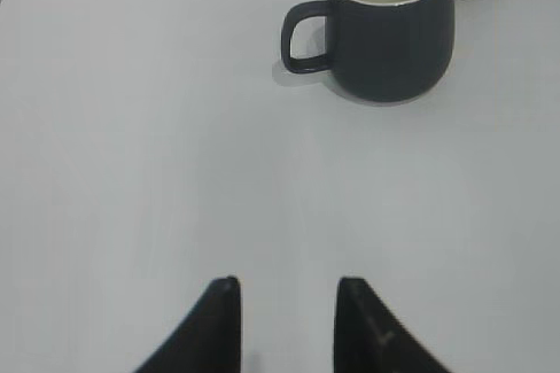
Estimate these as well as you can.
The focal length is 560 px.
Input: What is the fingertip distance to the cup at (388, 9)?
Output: ~278 millimetres
